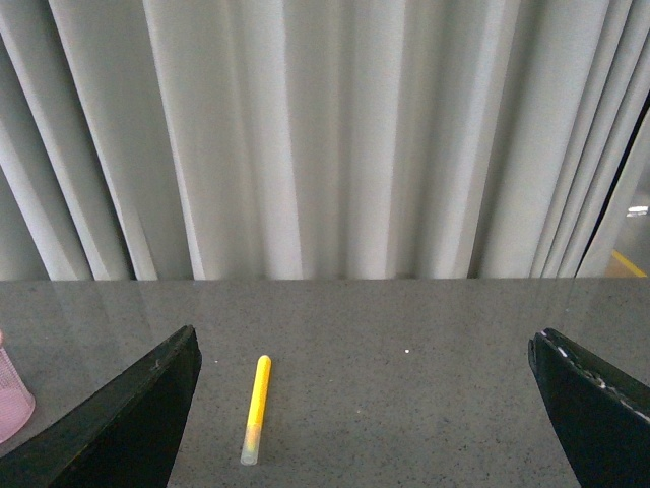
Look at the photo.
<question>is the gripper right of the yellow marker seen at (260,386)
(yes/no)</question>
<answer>yes</answer>
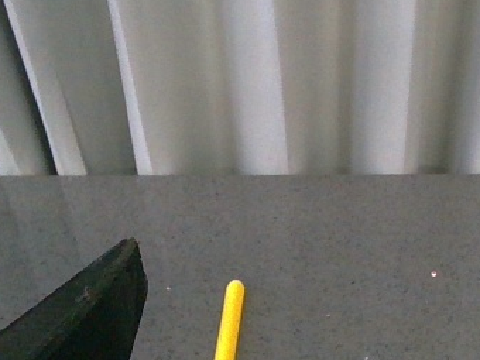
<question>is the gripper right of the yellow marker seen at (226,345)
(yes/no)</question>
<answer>yes</answer>
